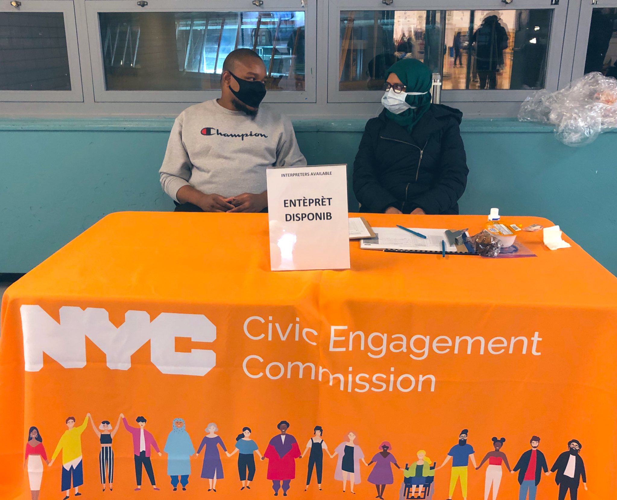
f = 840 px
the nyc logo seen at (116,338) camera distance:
2.01 meters
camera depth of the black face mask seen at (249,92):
2.93 meters
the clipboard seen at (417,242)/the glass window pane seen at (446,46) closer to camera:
The clipboard
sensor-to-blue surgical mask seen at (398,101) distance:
2.93 meters
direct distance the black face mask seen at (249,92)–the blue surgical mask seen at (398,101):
0.52 meters
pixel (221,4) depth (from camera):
3.25 meters
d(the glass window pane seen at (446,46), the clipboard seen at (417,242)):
1.34 meters
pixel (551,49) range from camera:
3.25 meters
